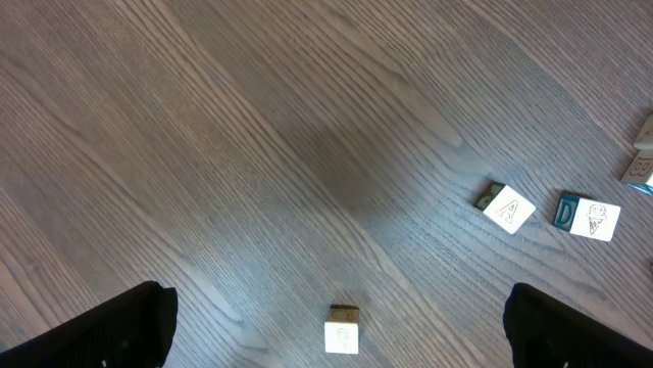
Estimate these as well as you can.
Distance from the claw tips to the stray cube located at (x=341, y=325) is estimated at 9 in.
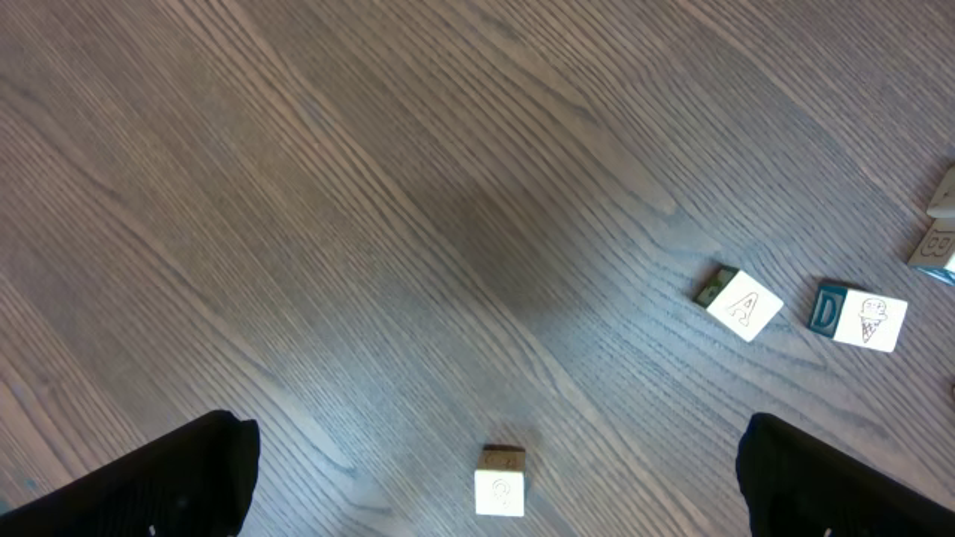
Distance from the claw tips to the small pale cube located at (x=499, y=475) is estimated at 9 in.
